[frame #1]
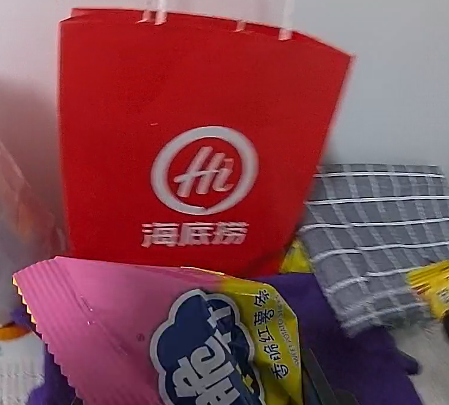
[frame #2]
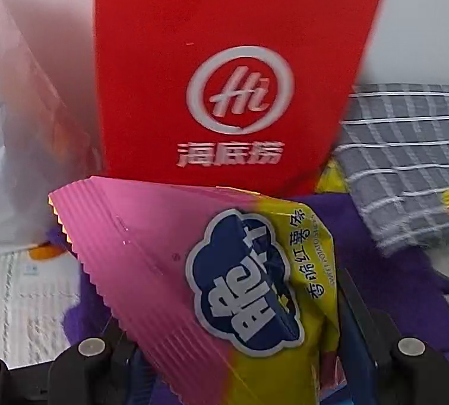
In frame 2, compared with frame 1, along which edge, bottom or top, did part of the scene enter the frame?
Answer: bottom
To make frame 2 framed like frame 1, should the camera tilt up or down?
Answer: up
